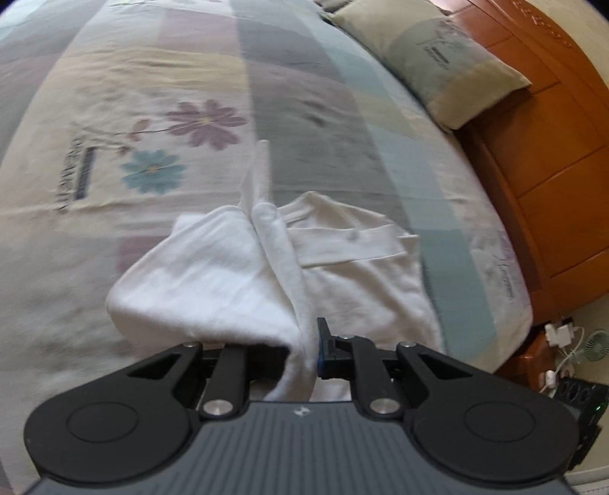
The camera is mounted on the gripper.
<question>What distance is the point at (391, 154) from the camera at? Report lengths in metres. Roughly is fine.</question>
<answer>0.50 m.</answer>
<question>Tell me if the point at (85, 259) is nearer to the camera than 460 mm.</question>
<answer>Yes.</answer>
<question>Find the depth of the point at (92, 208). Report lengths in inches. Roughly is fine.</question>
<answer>9 in.</answer>
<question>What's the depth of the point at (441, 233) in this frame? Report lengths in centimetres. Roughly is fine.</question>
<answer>47 cm.</answer>
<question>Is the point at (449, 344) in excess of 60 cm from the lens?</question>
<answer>No.</answer>
